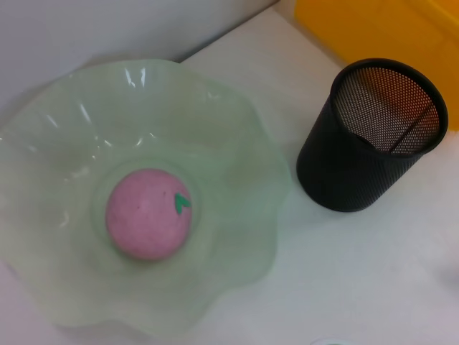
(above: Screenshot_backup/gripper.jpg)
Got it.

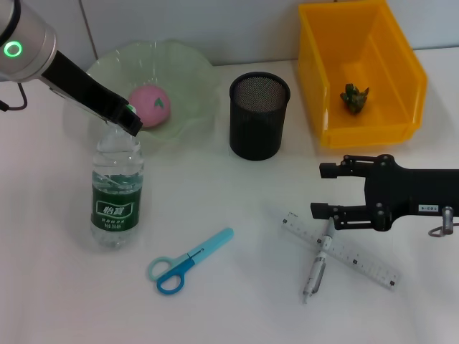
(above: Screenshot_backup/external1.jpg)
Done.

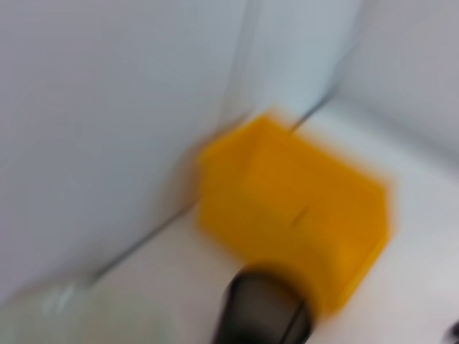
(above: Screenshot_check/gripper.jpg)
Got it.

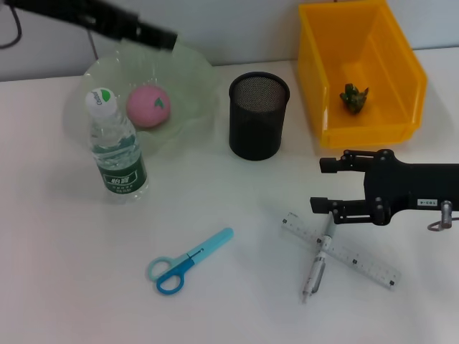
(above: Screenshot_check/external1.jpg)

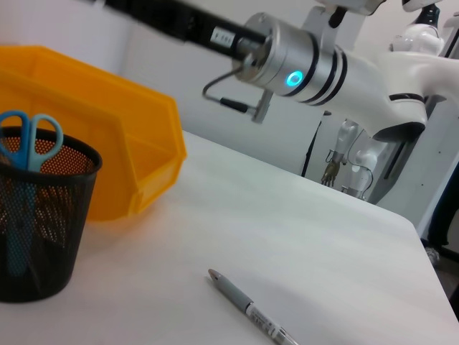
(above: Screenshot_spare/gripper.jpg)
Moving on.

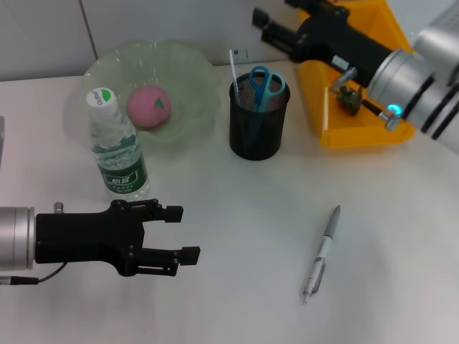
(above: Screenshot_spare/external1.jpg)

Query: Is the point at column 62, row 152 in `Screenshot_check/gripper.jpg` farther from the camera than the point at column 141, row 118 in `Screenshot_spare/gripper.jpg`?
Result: no
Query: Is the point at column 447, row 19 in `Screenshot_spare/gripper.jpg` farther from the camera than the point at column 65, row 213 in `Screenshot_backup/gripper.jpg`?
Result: yes
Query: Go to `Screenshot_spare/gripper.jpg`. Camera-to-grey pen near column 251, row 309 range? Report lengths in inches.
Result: about 15 inches
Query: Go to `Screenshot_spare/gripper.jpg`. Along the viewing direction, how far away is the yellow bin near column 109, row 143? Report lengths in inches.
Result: about 16 inches
